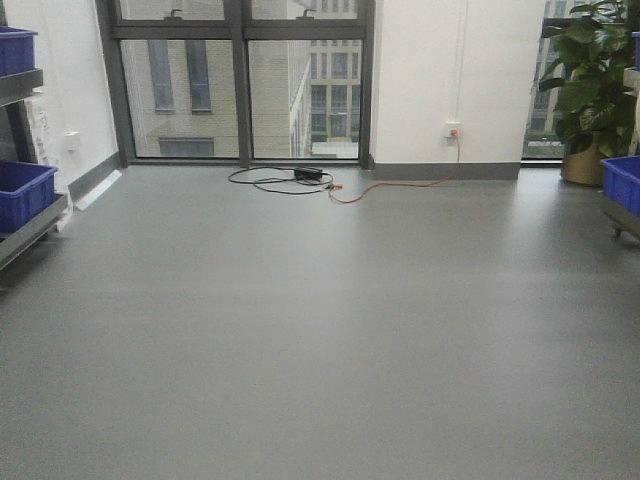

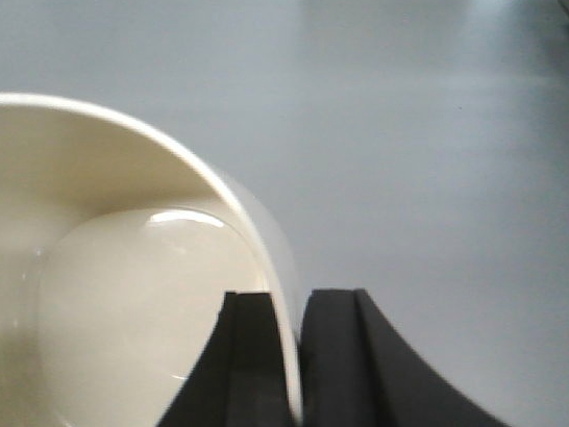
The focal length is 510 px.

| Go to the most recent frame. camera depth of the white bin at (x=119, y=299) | 0.6 feet |
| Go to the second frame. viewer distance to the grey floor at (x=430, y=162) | 5.1 feet |
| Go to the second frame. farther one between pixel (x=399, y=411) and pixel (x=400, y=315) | Pixel (x=400, y=315) |
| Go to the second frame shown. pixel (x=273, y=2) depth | 7.7 feet |
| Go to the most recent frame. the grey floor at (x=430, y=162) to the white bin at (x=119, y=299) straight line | 4.9 feet |
